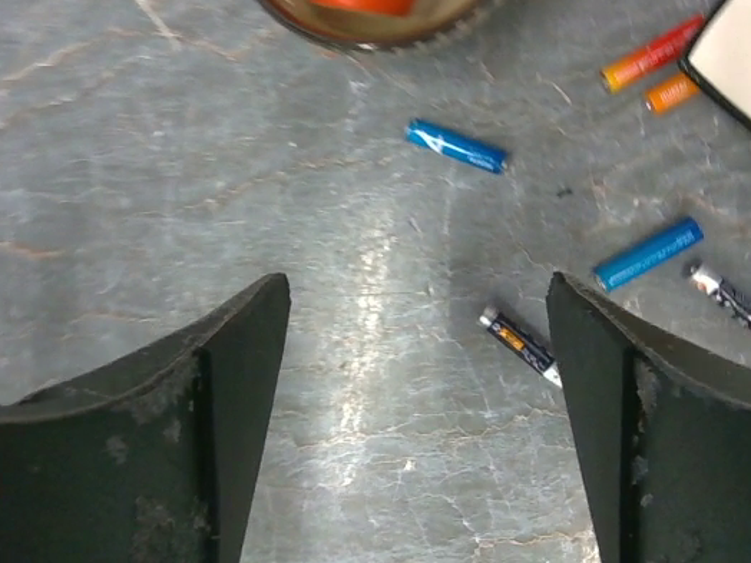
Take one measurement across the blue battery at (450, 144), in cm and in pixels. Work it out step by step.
Actual size ≈ 4.4 cm
Opposite edges: (407, 128), (507, 165)
Size in pixels = √((507 − 407)² + (165 − 128)²) = 107 px
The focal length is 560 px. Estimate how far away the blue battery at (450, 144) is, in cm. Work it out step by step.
Depth = focal length × actual size / size in pixels = 560 × 4.4 / 107 = 23.0 cm
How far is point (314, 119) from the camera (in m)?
0.250
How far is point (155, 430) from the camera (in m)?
0.077
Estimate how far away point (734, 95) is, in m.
0.196
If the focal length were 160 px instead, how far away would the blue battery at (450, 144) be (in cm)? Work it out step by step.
Depth = focal length × actual size / size in pixels = 160 × 4.4 / 107 = 6.6 cm
